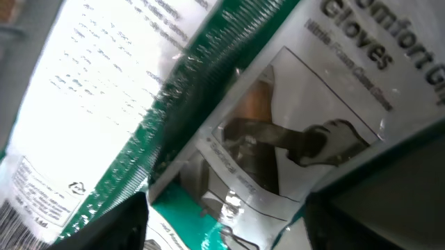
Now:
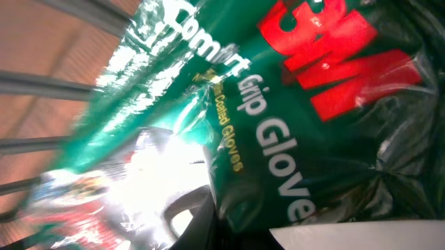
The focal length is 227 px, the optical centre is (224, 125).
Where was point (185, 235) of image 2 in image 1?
on the gripper
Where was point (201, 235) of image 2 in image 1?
on the gripper
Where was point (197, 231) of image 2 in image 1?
on the gripper
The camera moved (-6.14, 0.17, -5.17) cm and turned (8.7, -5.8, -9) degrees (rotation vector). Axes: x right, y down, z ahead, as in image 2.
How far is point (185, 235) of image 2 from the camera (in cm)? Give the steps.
Same point in image 1: it moves with the camera, so can't triangulate
Depth by eye ≈ 6.2 cm
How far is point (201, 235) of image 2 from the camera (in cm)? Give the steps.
Same point in image 1: it moves with the camera, so can't triangulate
Depth by eye ≈ 6.2 cm
